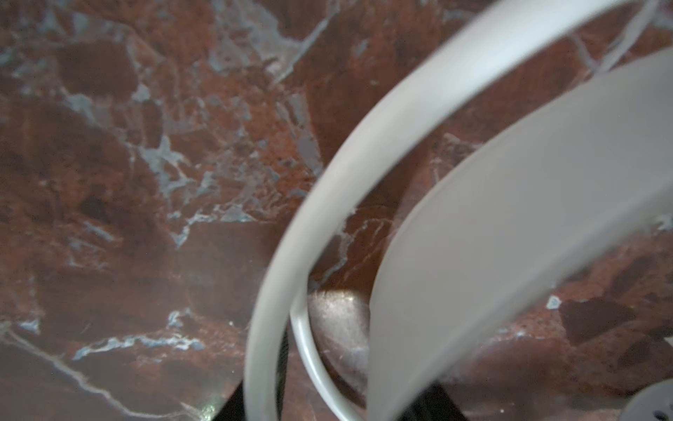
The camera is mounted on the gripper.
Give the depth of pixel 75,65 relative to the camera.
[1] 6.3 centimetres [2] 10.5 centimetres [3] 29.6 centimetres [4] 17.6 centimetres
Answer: 1
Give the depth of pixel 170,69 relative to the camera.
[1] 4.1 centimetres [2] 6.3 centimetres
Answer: 2
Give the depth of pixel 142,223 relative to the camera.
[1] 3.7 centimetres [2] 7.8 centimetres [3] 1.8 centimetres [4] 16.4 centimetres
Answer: 2
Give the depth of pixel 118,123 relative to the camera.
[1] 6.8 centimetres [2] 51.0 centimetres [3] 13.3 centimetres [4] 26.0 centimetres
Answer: 1
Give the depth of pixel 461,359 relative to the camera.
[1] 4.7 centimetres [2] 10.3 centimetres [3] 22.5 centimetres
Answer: 2
